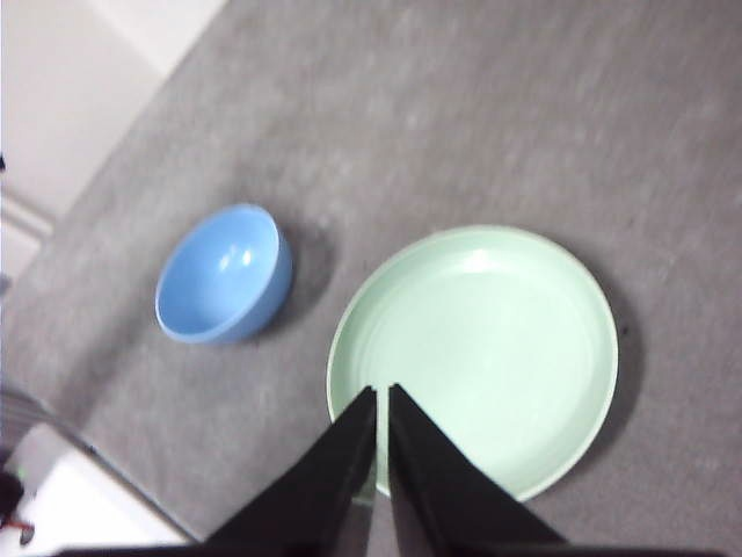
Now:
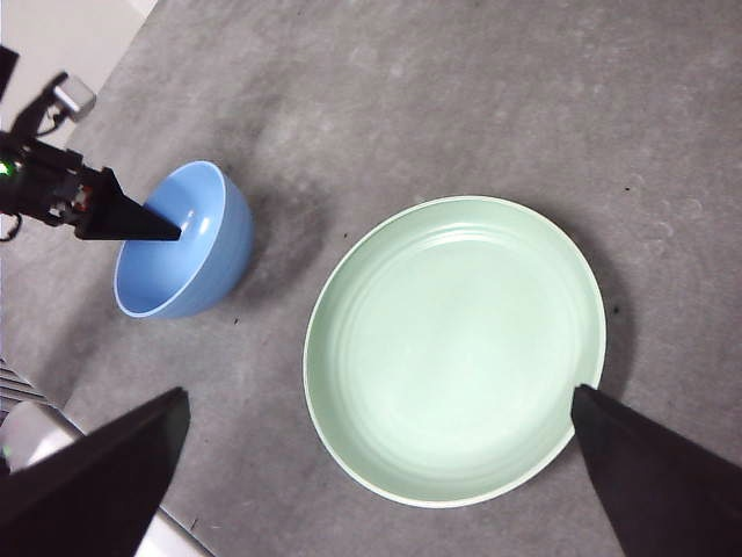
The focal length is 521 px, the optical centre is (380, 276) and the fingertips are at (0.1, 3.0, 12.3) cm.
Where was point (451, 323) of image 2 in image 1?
[468, 344]
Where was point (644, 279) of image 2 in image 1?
[650, 302]
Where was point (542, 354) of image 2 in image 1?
[556, 372]
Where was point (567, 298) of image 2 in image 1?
[579, 320]
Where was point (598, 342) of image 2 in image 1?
[611, 359]
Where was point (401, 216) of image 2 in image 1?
[420, 246]
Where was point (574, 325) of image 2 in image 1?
[587, 344]
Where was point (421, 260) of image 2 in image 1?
[438, 286]
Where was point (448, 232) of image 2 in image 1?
[464, 261]
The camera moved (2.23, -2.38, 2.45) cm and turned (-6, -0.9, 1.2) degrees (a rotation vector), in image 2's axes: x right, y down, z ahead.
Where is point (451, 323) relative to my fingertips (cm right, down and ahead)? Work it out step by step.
In image 1: (468, 344)
Lens distortion: small
Without the rotation = (468, 344) rotated by (6, 0.9, -1.2) degrees = (477, 287)
Shift in y = 287 - 323 = -36 px
Pixels from centre = 287 - 276 = 11 px
Depth = (focal length * move down - pixels from centre * move ahead) / shift = (521 * (-2.38) - 11 * 2.45) / (-36) = (-1239.98 - 26.95) / (-36) = -1266.93 / (-36) = 35.2 cm
Right of the camera = (x - centre x) * depth / focal length = (451 - 380) * 35.2 / 521 = 4.8 cm
Down from the camera = (y - centre y) * depth / focal length = (323 - 276) * 35.2 / 521 = 3.2 cm
From the fingertips = (right, down, depth) - fingertips = (4.8, 3.2, 35.2) - (0.1, 3.0, 12.3) = (4.7, 0.2, 22.9) cm
Would the fingertips close on that exact spot? no
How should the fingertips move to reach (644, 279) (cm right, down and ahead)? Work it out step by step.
In image 1: (650, 302)
Lens distortion: small
Without the rotation = (650, 302) rotated by (6, 0.9, -1.2) degrees = (661, 242)
Shift in y = 242 - 279 = -37 px
Pixels from centre = 242 - 276 = -34 px
Depth = (focal length * move down - pixels from centre * move ahead) / shift = (521 * (-2.38) - (-34) * 2.45) / (-37) = (-1239.98 - (-83.3)) / (-37) = -1156.68 / (-37) = 31.3 cm
Right of the camera = (x - centre x) * depth / focal length = (644 - 380) * 31.3 / 521 = 15.9 cm
Down from the camera = (y - centre y) * depth / focal length = (279 - 276) * 31.3 / 521 = 0.2 cm
From the fingertips = (right, down, depth) - fingertips = (15.9, 0.2, 31.3) - (0.1, 3.0, 12.3) = (15.8, -2.8, 19.0) cm
Would the fingertips close on that exact spot? no
